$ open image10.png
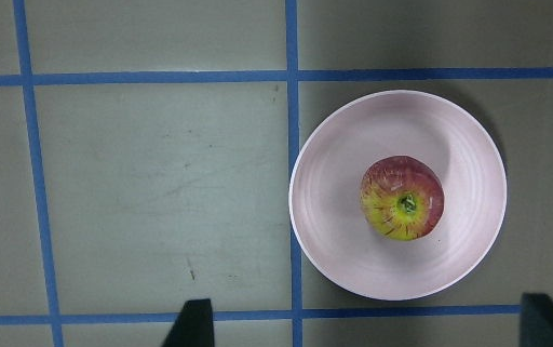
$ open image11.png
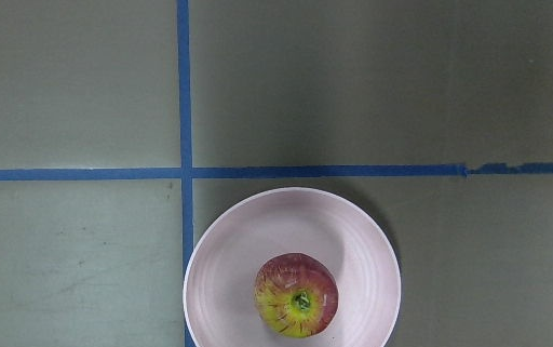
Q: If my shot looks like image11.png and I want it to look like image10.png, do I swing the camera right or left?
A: left
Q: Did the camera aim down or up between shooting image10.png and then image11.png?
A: up
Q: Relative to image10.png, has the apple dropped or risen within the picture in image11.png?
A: dropped
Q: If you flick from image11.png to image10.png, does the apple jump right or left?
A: right
